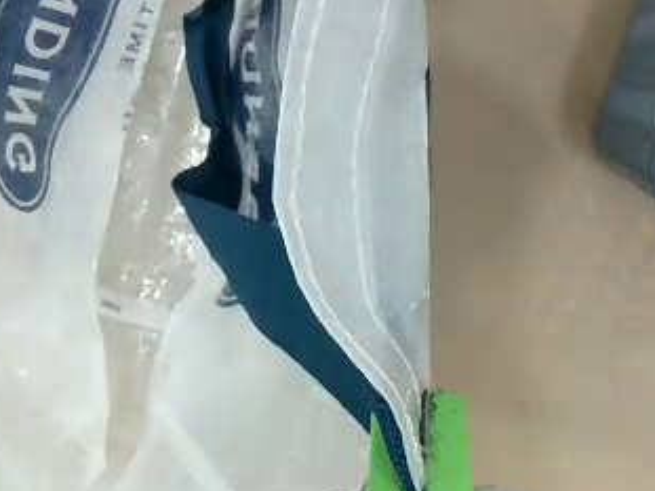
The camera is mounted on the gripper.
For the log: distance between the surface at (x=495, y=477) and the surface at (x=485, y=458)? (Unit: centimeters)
About 1.4 cm
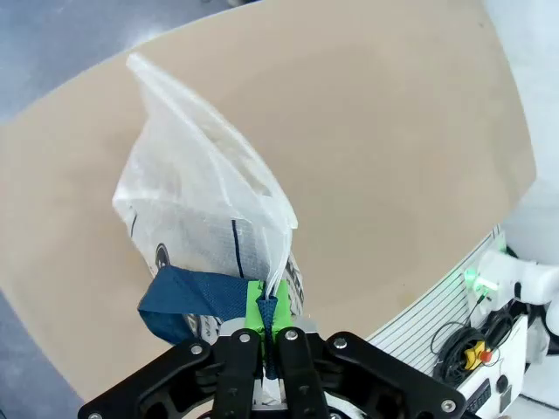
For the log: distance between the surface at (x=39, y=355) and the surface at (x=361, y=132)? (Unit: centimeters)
About 178.9 cm
